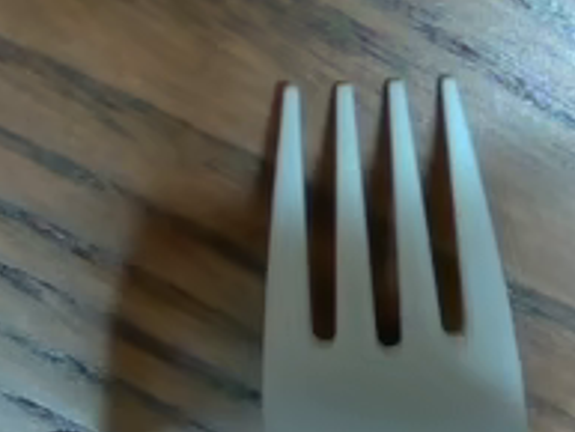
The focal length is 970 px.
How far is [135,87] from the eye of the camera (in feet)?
0.318

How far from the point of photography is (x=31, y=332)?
106 millimetres

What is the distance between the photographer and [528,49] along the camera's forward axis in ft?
0.310

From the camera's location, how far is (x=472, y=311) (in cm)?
9.8

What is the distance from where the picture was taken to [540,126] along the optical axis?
0.318 ft

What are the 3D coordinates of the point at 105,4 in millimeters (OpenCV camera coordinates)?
(-18, -21, 95)

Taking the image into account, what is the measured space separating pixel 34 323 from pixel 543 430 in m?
0.057

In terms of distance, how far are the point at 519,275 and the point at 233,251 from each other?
30 millimetres

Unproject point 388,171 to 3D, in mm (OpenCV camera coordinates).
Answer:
(10, -5, 98)

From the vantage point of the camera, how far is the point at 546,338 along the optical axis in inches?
4.11

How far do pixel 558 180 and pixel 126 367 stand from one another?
50 millimetres

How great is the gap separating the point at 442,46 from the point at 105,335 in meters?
0.047

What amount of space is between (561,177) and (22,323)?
0.059 metres

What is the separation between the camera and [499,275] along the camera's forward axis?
99 millimetres

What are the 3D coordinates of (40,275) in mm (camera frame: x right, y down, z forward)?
(-26, 6, 104)

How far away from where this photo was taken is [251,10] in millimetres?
94

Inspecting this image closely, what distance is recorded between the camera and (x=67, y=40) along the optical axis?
0.314ft

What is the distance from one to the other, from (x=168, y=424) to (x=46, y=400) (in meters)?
0.014
